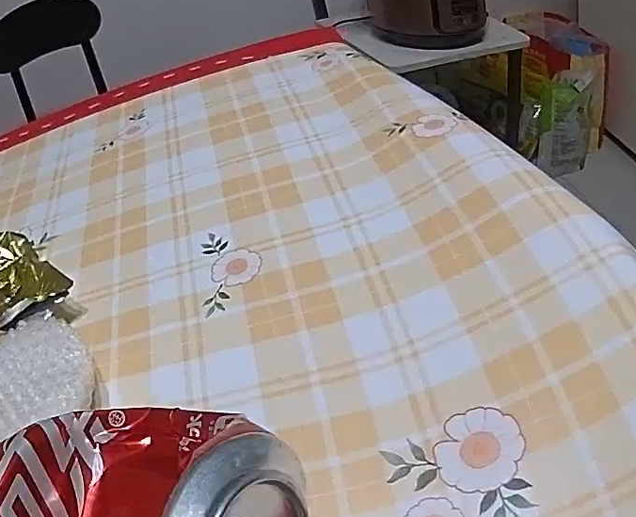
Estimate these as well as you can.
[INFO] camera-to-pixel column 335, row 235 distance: 34.8 centimetres
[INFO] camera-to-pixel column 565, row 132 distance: 146.5 centimetres
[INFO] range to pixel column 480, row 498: 21.6 centimetres
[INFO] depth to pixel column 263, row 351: 29.4 centimetres
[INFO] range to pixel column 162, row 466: 13.0 centimetres
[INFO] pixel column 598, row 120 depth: 154.3 centimetres
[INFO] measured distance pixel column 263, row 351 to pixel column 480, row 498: 13.3 centimetres
